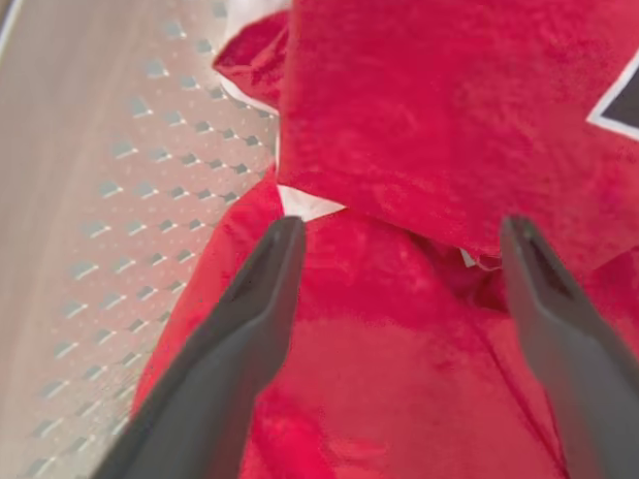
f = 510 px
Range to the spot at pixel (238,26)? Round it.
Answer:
0.17 metres
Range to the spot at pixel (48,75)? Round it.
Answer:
0.14 metres
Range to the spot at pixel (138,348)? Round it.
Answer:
0.22 metres
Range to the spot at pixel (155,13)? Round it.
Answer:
0.15 metres
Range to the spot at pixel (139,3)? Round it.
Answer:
0.15 metres
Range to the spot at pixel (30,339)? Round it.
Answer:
0.17 metres
